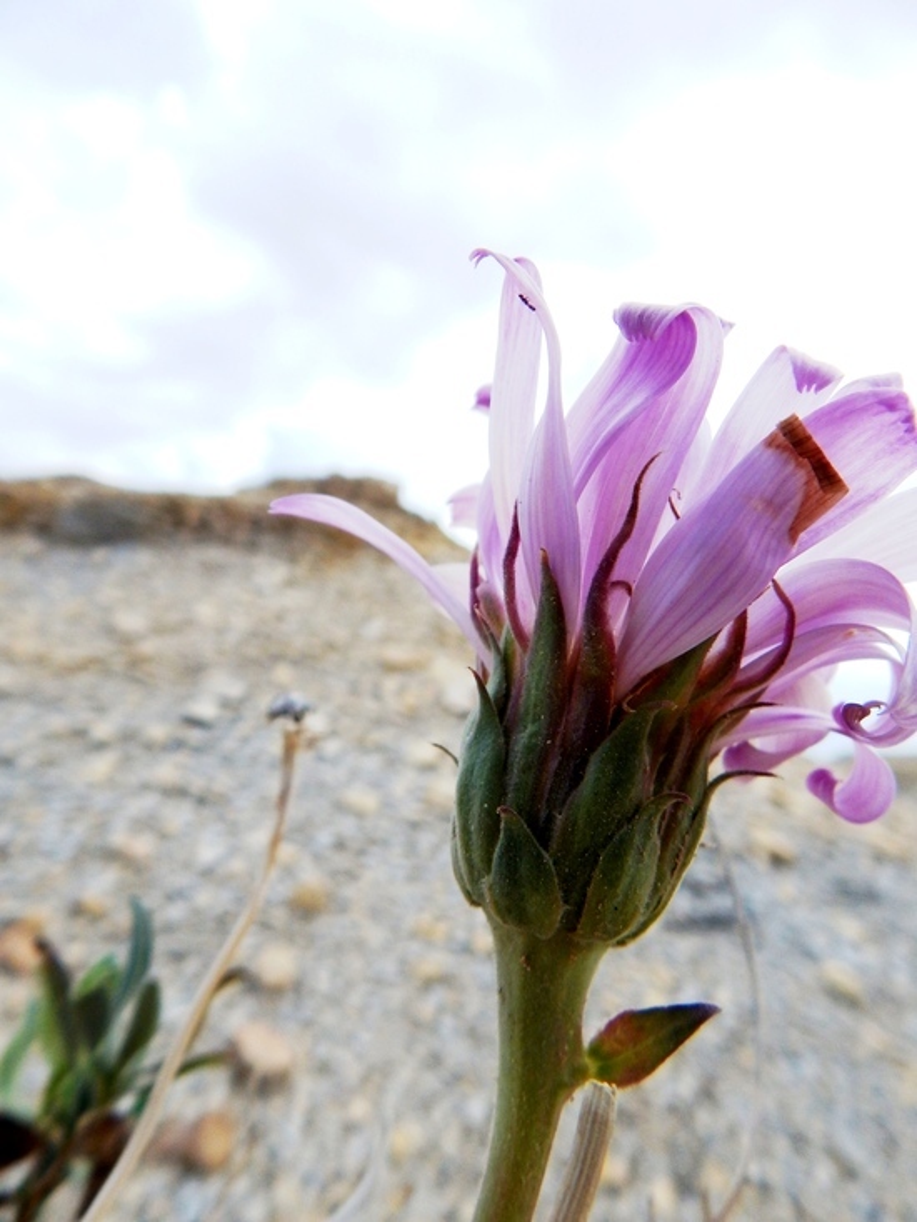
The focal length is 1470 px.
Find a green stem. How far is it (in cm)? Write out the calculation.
Position in the image: (534, 1061)
Edges: (511, 1221), (557, 934)
Size in the image = sqrt((557 - 511)**2 + (1221 - 934)**2) = 291 px
Actual size ~ 1.7 cm
Depth = focal length * actual size / size in the image = 1470 * 1.7 / 291 = 8.6 cm
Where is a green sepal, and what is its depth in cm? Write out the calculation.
Position in the image: (537, 706)
Edges: (524, 816), (544, 555)
Size in the image = sqrt((544 - 524)**2 + (816 - 555)**2) = 262 px
Actual size ~ 1.5 cm
Depth = focal length * actual size / size in the image = 1470 * 1.5 / 262 = 8.4 cm
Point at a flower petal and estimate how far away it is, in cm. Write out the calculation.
Position in the image: (546, 457)
Edges: (519, 260), (569, 624)
Size in the image = sqrt((569 - 519)**2 + (624 - 260)**2) = 367 px
Actual size ~ 2.1 cm
Depth = focal length * actual size / size in the image = 1470 * 2.1 / 367 = 8.4 cm
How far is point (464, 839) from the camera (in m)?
0.086
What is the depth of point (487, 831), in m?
0.085
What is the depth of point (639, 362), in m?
0.082
